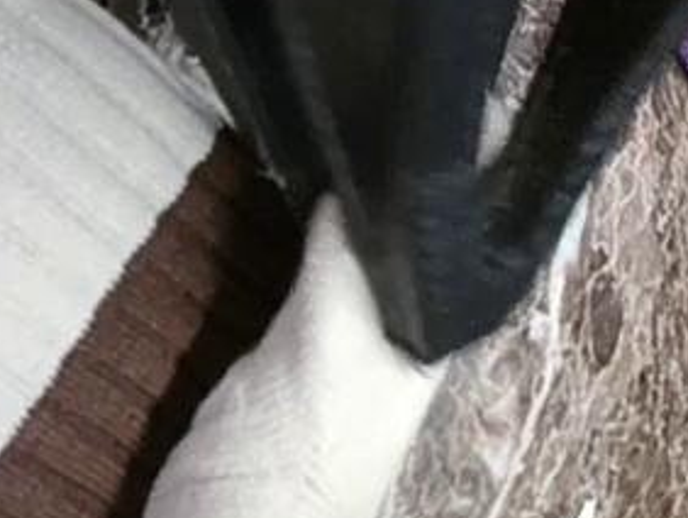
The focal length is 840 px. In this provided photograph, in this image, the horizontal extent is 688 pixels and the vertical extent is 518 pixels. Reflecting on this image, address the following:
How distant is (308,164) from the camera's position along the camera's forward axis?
0.308 ft

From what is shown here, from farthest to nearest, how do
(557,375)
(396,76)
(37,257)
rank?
(557,375), (37,257), (396,76)

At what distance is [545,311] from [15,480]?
0.083 metres

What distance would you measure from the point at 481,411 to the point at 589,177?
5.1 cm

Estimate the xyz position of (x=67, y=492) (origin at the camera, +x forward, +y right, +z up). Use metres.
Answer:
(0.091, -0.031, -0.027)

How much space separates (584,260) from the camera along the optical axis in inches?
5.36

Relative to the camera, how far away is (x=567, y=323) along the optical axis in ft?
0.436

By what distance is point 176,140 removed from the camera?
0.333 ft

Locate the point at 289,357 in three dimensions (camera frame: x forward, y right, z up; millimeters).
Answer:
(89, -6, -11)

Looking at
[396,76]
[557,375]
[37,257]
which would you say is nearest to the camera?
[396,76]

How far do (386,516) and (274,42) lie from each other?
0.068 m

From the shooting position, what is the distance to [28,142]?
3.63 inches

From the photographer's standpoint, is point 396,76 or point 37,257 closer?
point 396,76

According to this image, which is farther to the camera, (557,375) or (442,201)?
(557,375)

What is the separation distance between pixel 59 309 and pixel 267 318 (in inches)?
1.01

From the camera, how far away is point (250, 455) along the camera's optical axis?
0.086 metres

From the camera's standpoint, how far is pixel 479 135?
0.066 meters

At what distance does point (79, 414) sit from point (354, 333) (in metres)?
0.033

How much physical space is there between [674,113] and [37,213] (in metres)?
0.117

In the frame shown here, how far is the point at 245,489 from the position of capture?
85 mm

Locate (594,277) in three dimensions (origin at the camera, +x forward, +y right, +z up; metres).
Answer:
(0.137, 0.042, -0.003)

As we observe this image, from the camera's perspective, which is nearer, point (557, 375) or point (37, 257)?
point (37, 257)

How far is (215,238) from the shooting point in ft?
0.337
